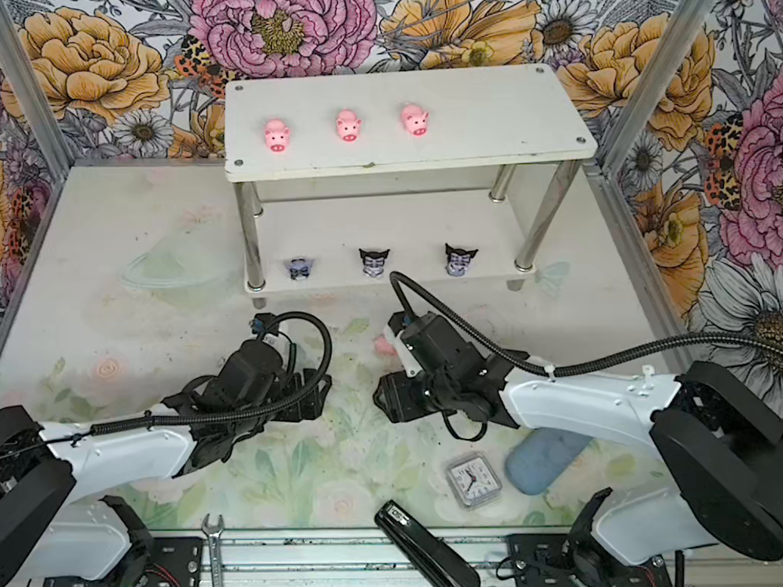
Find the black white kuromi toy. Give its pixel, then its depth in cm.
(373, 261), 93.8 cm
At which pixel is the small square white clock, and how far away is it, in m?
(475, 481), 0.806 m
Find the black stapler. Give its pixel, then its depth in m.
(440, 566), 0.706 m
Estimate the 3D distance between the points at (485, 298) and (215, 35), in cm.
67.5
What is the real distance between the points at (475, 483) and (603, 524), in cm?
19.8
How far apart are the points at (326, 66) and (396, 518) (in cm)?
76.3
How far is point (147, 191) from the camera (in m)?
1.181
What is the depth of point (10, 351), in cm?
94.6
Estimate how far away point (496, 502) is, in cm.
80.2
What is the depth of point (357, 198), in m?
1.112
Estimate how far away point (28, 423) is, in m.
0.473
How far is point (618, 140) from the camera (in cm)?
121.9
